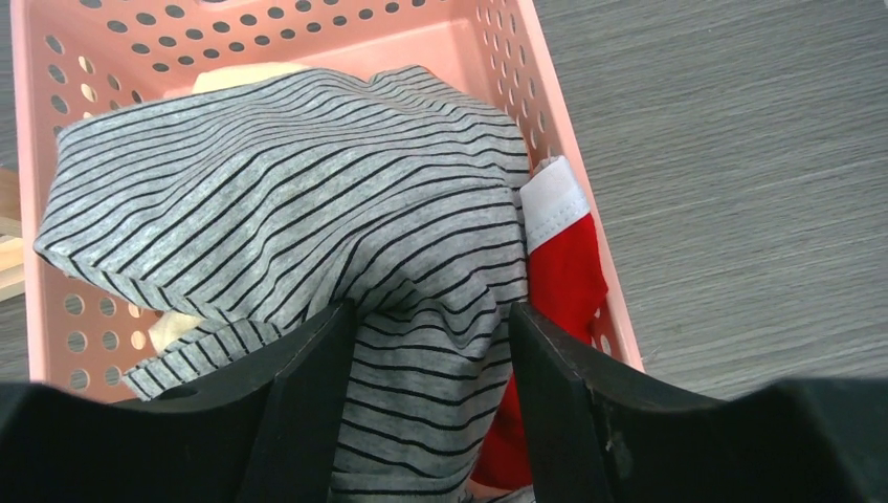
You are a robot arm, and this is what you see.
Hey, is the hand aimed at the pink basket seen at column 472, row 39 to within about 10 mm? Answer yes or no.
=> No
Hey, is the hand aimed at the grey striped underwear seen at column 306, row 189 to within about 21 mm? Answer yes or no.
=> No
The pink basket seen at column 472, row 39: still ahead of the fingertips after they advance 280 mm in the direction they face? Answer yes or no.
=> No
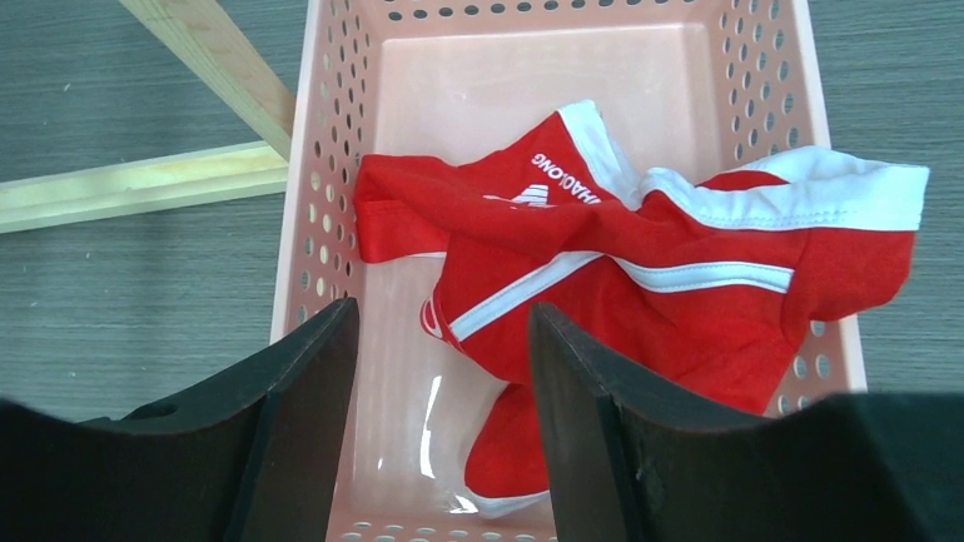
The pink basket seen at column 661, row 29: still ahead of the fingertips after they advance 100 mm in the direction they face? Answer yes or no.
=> Yes
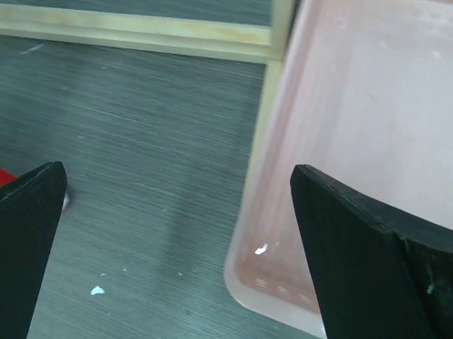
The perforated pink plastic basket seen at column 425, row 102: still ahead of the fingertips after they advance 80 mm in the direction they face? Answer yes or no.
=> Yes
